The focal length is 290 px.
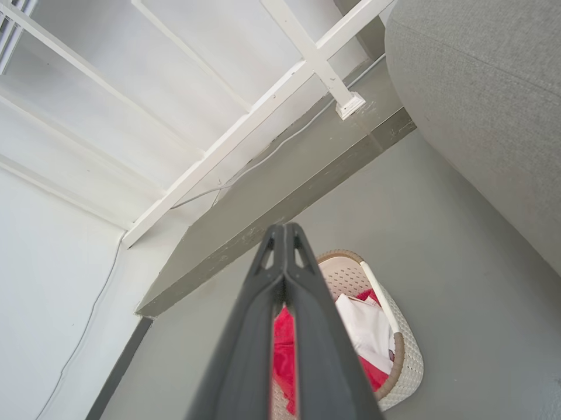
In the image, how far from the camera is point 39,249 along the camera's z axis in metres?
0.857

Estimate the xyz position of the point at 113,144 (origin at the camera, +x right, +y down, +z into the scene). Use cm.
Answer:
(-59.6, -23.1, 99.8)

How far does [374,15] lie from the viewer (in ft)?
2.122

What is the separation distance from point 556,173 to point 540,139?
27 mm

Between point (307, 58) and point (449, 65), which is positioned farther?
point (307, 58)

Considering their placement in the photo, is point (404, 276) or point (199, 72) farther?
point (199, 72)

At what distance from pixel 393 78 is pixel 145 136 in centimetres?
87.8

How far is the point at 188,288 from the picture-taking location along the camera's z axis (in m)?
0.992

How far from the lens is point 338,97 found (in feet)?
2.505

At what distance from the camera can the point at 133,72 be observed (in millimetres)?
887

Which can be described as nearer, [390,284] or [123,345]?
[390,284]

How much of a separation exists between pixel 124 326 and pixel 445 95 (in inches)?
46.68

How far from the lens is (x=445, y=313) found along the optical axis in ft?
1.458

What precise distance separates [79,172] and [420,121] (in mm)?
978

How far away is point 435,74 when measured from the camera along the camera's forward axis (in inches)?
12.31

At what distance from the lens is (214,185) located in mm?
1131

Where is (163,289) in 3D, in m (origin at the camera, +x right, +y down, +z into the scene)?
(-0.410, 0.282, 0.998)
